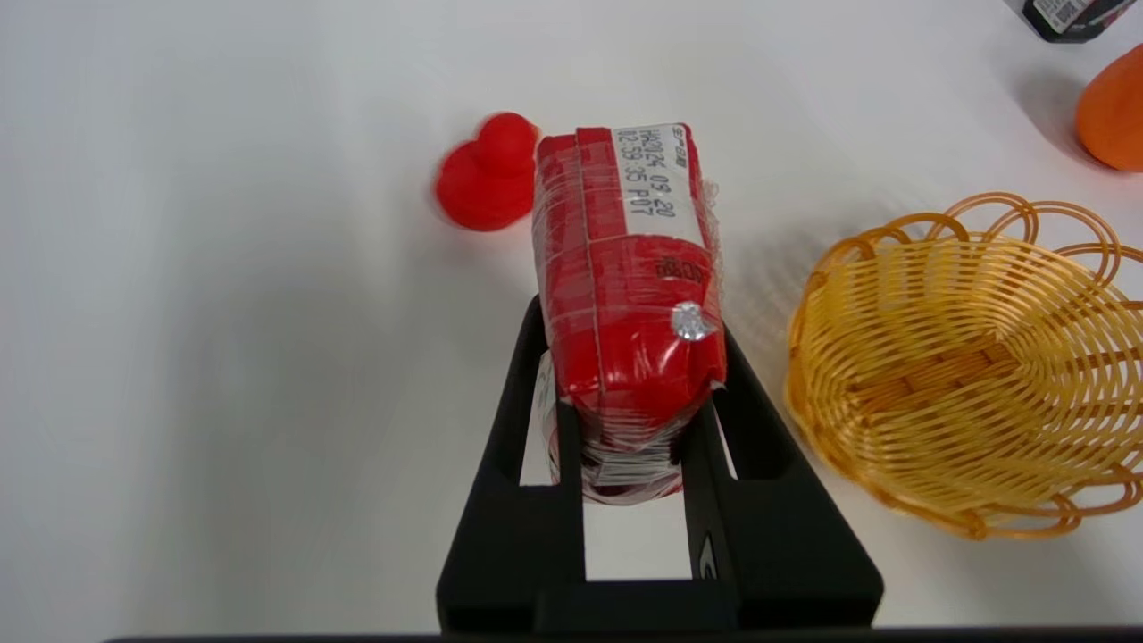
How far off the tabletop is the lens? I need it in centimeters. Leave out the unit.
21.5
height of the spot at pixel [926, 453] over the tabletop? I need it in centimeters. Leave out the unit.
1.6
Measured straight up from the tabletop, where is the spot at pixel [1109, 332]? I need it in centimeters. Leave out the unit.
3.4
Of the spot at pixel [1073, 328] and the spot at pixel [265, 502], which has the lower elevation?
spot at pixel [265, 502]
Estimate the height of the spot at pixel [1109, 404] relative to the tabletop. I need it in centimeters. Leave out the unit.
3.1
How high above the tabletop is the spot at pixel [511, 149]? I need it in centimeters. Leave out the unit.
3.6
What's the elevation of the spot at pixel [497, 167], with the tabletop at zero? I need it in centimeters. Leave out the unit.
2.8
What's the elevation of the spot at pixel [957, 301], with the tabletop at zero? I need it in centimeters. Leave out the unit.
1.6
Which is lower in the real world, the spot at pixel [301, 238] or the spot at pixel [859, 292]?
spot at pixel [301, 238]
